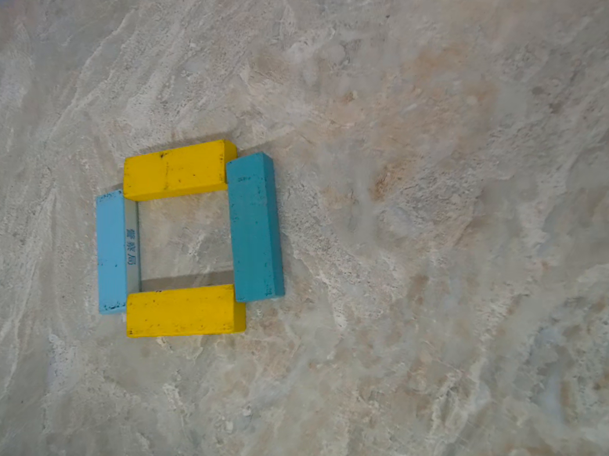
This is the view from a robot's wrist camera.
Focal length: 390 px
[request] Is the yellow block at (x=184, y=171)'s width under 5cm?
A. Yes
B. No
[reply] A.
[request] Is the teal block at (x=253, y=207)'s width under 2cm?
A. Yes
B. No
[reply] B.
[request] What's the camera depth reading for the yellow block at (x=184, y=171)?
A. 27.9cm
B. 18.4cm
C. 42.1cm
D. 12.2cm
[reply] A.
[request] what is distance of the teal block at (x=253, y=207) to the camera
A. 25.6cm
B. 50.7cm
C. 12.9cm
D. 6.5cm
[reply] A.
